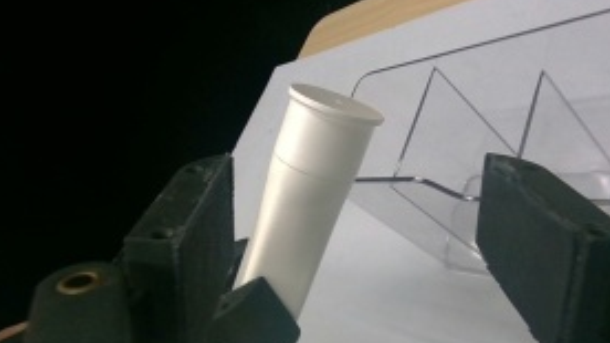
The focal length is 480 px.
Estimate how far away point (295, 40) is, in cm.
139.6
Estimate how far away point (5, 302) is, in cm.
107.5
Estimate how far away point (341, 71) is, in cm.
47.8
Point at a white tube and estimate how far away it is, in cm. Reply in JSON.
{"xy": [330, 122], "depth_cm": 13.2}
